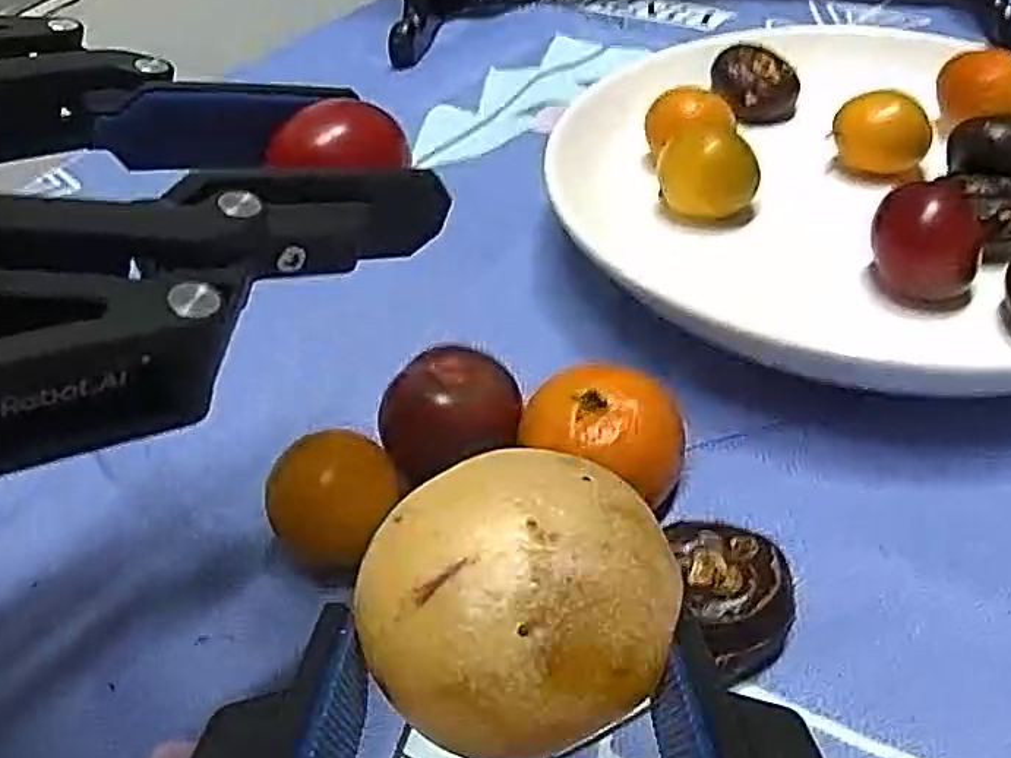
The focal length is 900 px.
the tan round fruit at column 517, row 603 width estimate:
3.9 centimeters
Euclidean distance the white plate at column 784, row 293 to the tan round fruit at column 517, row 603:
21.8 centimeters
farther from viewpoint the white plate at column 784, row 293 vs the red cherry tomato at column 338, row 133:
the white plate
